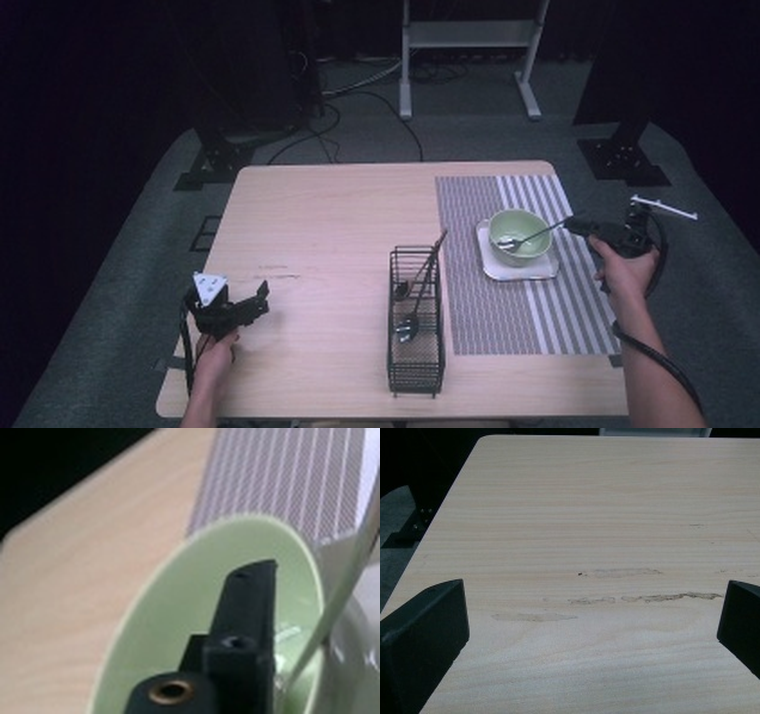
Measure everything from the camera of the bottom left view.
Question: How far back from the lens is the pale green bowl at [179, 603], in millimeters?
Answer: 231

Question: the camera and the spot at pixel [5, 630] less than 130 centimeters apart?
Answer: Yes.

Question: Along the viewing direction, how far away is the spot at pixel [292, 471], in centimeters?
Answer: 31.3

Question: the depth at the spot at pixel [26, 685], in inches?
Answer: 19.8

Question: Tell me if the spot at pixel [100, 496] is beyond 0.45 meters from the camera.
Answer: Yes.

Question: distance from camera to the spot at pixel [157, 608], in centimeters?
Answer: 23.3

